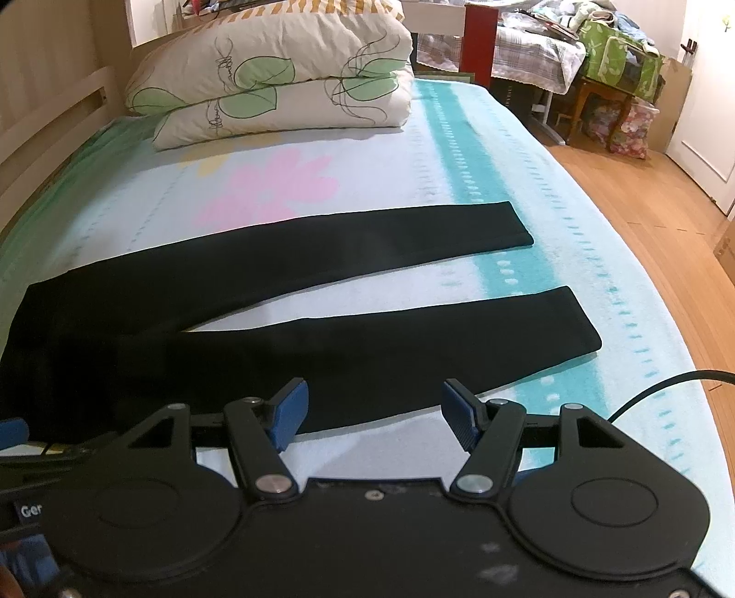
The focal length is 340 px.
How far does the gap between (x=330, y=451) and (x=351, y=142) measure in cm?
58.7

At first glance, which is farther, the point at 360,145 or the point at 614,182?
the point at 614,182

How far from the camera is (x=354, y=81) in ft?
2.032

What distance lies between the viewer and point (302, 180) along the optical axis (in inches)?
21.86

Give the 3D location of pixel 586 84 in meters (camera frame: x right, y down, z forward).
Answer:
(1.138, -1.206, 1.302)

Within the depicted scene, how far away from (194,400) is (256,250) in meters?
0.213

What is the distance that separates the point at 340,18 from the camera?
529 millimetres

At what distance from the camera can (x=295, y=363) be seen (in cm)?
30.9

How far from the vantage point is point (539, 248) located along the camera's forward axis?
17.61 inches

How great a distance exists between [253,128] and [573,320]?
72.1 centimetres

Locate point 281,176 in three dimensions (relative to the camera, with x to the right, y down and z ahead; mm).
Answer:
(-165, -235, 566)

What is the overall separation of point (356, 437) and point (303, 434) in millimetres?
46

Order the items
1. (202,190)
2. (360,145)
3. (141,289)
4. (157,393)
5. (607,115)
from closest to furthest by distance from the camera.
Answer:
(157,393), (141,289), (202,190), (360,145), (607,115)

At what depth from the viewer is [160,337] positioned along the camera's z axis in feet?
1.007

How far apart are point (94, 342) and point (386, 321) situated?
13.02 inches

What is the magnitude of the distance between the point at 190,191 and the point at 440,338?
529 millimetres

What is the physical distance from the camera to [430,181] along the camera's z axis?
0.548 metres

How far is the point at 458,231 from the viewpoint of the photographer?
1.491 ft

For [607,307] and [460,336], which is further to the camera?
[607,307]

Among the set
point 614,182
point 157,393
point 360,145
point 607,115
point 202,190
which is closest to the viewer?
point 157,393

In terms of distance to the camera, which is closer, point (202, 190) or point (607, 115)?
point (202, 190)

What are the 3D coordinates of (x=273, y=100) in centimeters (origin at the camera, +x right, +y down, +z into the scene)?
(-21.7, -44.8, 62.4)

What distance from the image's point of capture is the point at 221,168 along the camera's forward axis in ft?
1.970
